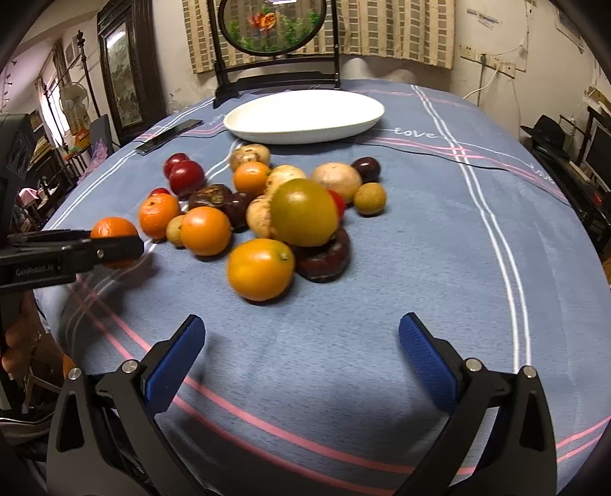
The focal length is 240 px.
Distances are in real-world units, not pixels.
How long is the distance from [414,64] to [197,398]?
53.21 inches

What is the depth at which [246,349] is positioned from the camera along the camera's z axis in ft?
0.381

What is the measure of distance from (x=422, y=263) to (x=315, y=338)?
0.295 feet

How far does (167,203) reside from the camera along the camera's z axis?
0.184 meters

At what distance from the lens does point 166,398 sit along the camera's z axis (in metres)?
0.061

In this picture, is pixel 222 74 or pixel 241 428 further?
pixel 222 74

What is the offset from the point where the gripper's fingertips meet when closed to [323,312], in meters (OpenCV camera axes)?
(0.011, 0.000, 0.002)

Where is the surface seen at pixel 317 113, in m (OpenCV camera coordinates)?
(0.027, -0.241, 0.368)

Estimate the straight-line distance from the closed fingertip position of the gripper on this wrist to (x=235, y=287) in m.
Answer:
0.042

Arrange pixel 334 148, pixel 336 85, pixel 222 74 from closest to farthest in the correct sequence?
pixel 334 148, pixel 336 85, pixel 222 74

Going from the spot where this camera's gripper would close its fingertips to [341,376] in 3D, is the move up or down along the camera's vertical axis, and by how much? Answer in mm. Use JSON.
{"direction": "down", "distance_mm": 26}

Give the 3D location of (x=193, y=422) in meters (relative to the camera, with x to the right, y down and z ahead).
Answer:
(-0.054, 0.086, 0.083)

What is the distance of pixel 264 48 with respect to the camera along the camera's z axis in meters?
0.461

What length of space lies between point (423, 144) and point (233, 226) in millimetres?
270

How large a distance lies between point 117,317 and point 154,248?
0.248 ft

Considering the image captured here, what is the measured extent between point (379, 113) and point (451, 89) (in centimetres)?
102.3

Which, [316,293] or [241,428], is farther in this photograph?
[316,293]

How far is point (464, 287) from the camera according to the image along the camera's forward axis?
0.129 m

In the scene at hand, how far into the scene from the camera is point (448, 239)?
159mm

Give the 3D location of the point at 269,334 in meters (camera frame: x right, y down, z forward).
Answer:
(-0.019, 0.047, 0.123)

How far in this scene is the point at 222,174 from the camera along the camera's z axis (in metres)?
0.257

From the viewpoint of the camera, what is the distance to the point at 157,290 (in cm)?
15.0

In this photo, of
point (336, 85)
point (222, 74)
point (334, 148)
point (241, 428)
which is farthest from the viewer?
point (222, 74)

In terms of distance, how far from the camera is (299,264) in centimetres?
14.5

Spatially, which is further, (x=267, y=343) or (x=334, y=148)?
(x=334, y=148)

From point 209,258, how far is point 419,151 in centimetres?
27.4

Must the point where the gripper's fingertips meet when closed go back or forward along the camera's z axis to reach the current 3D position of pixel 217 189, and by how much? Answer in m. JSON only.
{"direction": "forward", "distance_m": 0.068}
